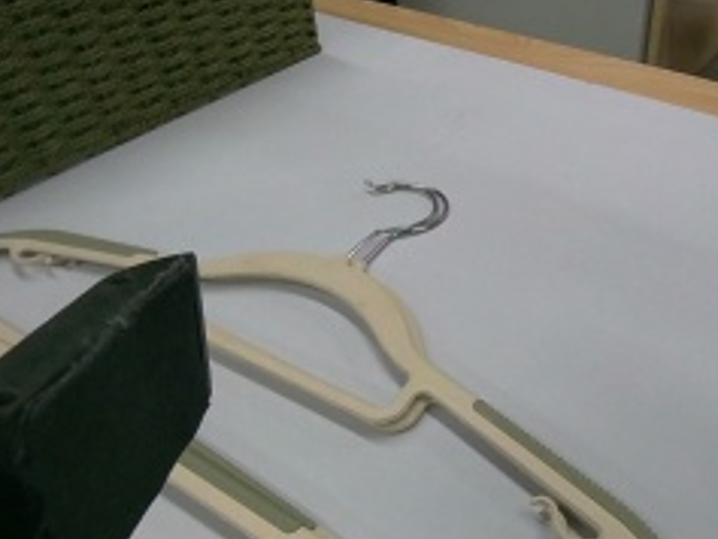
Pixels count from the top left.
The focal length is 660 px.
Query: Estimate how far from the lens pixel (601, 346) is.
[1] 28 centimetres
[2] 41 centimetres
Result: 1
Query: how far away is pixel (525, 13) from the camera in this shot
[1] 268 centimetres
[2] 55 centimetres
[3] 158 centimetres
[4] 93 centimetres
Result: 3
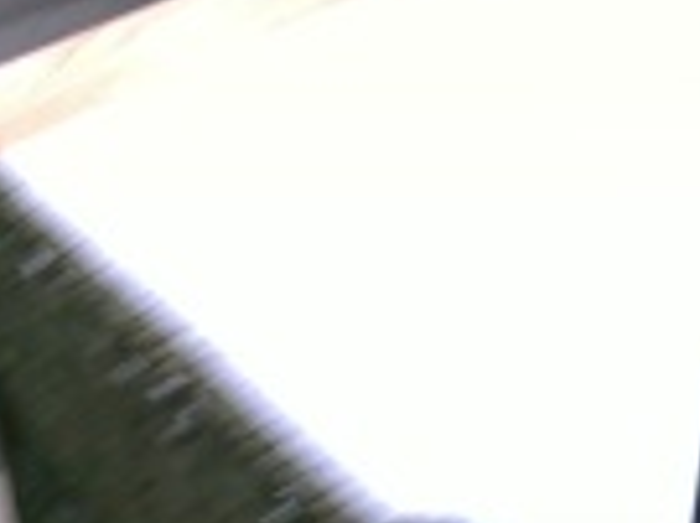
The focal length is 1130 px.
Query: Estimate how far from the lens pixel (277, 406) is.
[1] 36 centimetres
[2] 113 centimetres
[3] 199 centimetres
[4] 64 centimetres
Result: 1
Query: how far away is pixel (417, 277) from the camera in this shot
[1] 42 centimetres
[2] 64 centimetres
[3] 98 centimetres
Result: 1
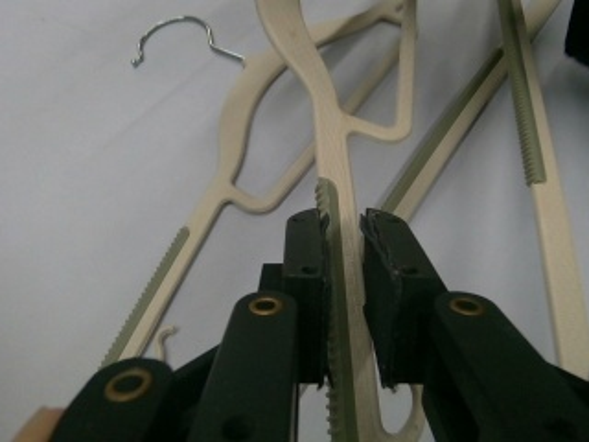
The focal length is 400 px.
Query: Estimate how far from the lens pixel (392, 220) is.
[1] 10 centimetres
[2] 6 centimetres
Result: 1
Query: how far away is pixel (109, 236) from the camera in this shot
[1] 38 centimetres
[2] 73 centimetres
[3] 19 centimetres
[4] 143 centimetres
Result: 3
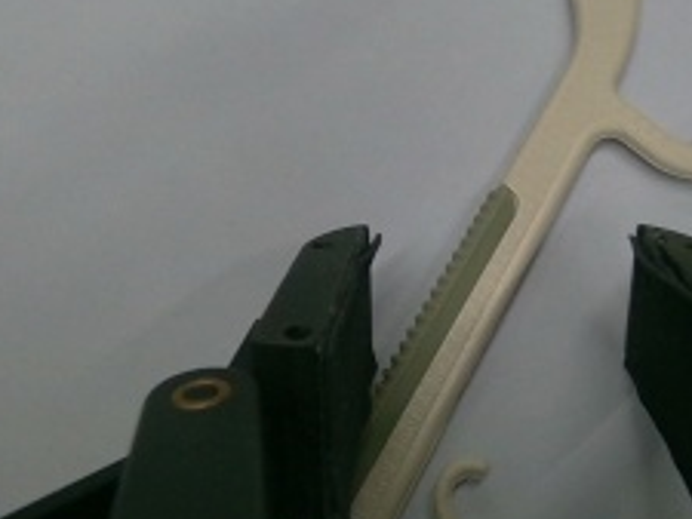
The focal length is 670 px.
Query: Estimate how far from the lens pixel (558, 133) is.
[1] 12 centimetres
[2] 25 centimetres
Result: 1
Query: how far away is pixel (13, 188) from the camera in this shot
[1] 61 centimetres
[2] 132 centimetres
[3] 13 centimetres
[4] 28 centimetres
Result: 3
